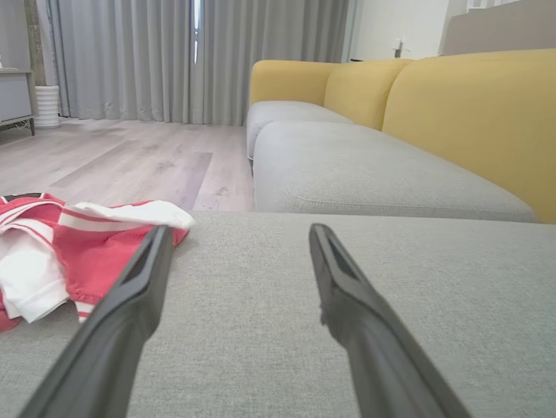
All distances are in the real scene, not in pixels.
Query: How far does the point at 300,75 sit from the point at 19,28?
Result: about 249.8 centimeters
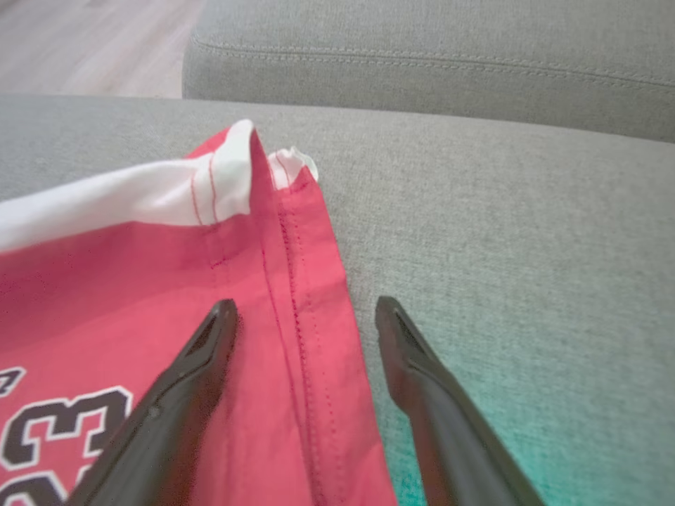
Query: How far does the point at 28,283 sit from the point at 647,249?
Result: about 20.6 centimeters
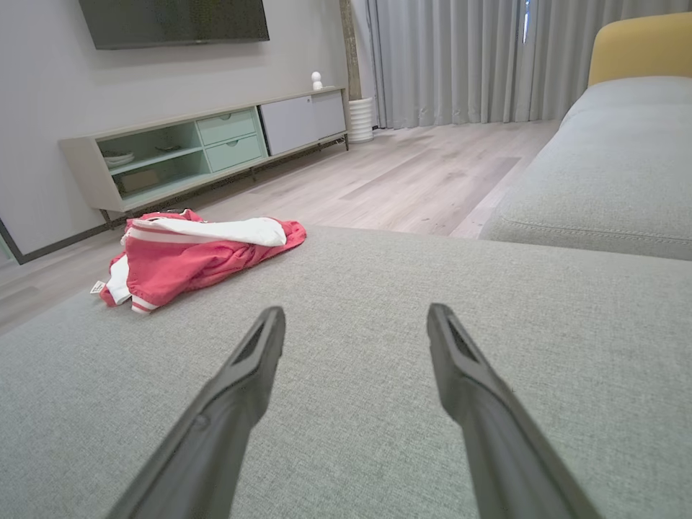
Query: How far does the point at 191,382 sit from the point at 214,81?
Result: about 265.1 centimeters
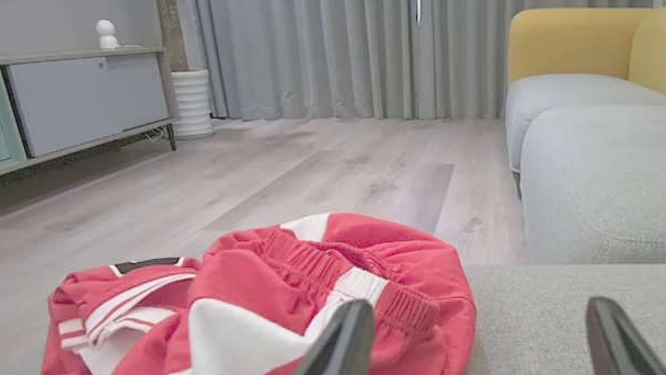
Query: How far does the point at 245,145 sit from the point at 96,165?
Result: about 69.6 centimeters
